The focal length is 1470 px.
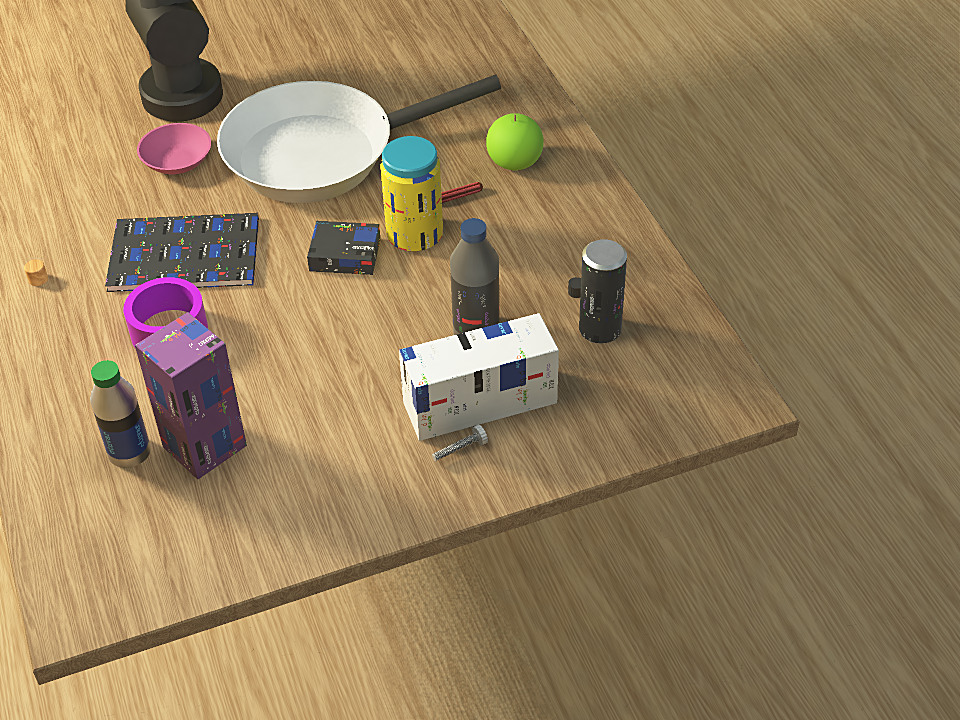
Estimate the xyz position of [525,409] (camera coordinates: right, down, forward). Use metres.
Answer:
(0.054, 0.059, 1.748)

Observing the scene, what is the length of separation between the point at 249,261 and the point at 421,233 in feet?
0.75

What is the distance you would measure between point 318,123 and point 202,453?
644 millimetres

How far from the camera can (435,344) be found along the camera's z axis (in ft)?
5.58

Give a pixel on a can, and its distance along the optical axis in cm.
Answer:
(602, 291), 175.3 cm

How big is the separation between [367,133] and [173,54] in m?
0.29

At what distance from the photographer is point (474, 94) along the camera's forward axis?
6.809 ft

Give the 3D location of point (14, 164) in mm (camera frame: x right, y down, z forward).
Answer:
(-659, -277, 2082)

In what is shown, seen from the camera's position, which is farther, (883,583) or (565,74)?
(565,74)

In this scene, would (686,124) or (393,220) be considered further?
(686,124)

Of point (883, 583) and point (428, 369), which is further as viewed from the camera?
point (883, 583)

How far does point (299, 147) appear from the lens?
2090 mm

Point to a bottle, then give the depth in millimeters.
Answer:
(474,280), 1743 millimeters

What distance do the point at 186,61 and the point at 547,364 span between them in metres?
0.75

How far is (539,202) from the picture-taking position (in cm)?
200.7

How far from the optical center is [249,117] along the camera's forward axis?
2104 mm

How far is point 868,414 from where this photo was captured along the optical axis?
2.71m

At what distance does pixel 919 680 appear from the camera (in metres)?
2.34

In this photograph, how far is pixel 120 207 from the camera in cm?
201.5
